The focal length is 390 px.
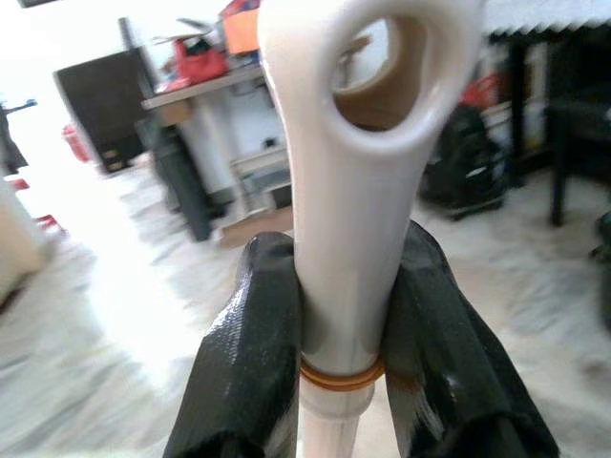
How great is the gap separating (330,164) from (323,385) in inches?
2.18

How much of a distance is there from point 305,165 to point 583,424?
1.095 meters

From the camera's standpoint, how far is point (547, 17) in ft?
3.799

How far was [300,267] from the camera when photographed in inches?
2.97

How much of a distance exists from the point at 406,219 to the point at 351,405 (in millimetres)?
61

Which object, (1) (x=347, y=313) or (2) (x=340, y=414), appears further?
(2) (x=340, y=414)

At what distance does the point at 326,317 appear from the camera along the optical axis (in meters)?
0.079

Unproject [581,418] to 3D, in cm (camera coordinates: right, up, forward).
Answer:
(60.5, -42.8, 86.9)

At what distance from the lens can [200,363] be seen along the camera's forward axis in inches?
2.76

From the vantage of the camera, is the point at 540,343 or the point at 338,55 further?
the point at 540,343

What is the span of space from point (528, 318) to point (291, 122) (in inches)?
47.24

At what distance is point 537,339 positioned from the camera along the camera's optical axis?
1.010 m

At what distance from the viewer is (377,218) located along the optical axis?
63mm

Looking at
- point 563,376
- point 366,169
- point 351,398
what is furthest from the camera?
point 563,376

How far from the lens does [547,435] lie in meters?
0.059

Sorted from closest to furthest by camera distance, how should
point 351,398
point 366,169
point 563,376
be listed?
point 366,169 < point 351,398 < point 563,376

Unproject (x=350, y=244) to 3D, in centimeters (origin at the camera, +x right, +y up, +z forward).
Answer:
(0.7, -0.3, 6.5)

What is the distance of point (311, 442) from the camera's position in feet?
0.379

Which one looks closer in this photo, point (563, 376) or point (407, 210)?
point (407, 210)

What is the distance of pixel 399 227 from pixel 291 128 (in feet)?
0.083

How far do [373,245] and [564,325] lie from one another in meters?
1.190

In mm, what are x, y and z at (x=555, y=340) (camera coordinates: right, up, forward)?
(628, -291, 998)

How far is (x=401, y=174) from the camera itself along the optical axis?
2.39 inches
